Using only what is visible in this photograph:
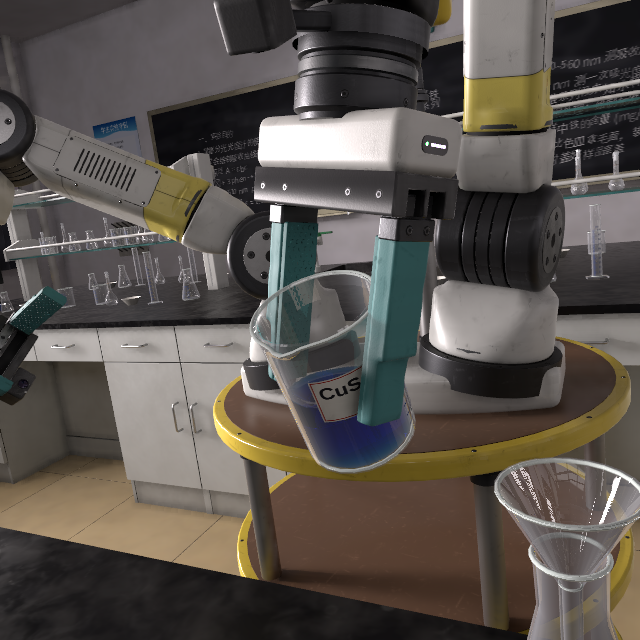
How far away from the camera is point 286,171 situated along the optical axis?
312 mm

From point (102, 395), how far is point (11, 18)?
423.6cm

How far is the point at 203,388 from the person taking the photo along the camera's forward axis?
7.108 ft

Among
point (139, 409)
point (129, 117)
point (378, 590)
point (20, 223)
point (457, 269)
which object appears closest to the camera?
point (457, 269)

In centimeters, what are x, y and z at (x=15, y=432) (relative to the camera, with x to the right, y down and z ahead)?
(-152.9, 56.5, 287.4)

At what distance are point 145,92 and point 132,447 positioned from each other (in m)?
4.08

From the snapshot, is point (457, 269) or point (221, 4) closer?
point (221, 4)

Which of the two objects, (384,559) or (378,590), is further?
(384,559)

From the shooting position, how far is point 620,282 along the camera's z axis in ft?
5.80

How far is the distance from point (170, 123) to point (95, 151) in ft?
16.18

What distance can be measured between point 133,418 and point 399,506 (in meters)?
1.71

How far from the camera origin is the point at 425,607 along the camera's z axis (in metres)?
0.68

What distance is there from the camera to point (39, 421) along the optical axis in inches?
118.00

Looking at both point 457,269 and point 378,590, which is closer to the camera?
point 457,269

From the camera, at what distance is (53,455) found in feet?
10.06

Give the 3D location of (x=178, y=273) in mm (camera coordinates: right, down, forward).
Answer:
(-1403, -461, 5675)

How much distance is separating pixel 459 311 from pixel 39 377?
2.87 meters

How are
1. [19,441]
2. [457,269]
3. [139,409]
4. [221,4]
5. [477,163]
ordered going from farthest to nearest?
1. [19,441]
2. [139,409]
3. [457,269]
4. [477,163]
5. [221,4]

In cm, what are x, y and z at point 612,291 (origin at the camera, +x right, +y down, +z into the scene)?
(84.2, -8.2, 164.7)

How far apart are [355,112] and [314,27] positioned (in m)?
0.04

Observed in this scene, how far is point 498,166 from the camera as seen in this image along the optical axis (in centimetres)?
60.8

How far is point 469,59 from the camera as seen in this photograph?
57.9 cm

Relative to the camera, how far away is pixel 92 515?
243.5cm
